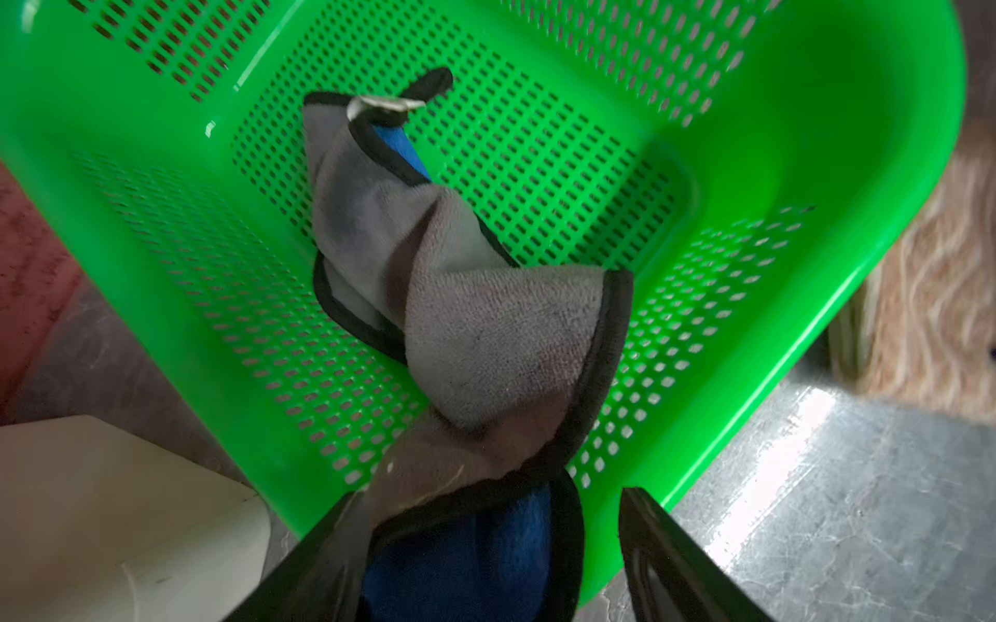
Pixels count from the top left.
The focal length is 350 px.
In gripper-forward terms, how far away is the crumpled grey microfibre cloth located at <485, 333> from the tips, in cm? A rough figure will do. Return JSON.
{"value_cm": 5}

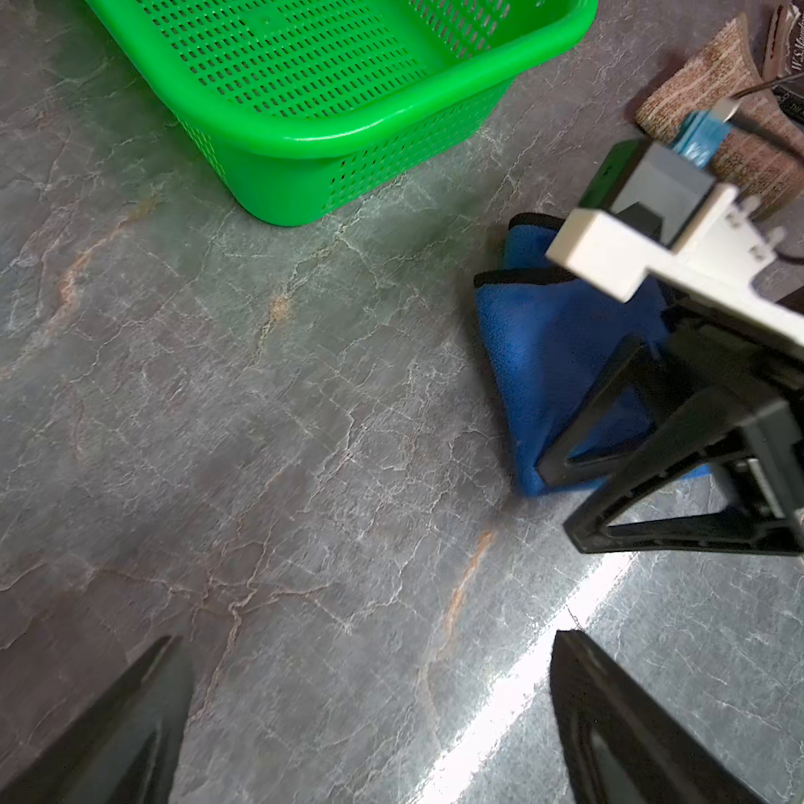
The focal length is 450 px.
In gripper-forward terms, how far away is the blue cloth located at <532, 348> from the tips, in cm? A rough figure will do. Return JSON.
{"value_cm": 17}

